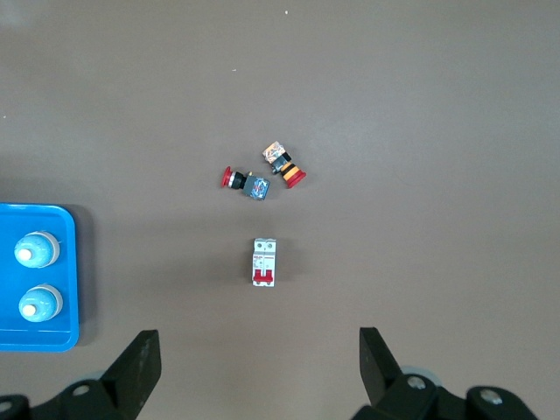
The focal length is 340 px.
Which one is less deep in the scene, the white circuit breaker at (263,262) or the point at (68,376)?
=> The white circuit breaker at (263,262)
i need the depth for the point at (424,360)
=> Approx. 63.0 centimetres
Depth reading at the point at (433,246)?
=> Approx. 60.5 centimetres
What's the range from the camera to the point at (359,392)?
=> Approx. 63.7 centimetres
